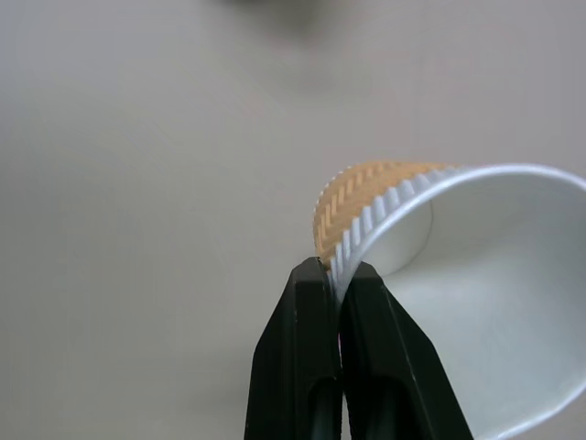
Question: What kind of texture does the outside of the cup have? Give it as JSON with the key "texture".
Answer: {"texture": "ribbed"}

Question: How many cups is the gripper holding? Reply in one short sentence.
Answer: The gripper is holding one cup.

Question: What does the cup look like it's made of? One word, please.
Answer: Paper

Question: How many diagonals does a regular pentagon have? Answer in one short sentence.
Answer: A regular pentagon has five diagonals.

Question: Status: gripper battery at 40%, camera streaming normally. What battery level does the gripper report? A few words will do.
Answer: 40% battery

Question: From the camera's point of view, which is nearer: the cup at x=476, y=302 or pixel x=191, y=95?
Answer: cup at x=476, y=302

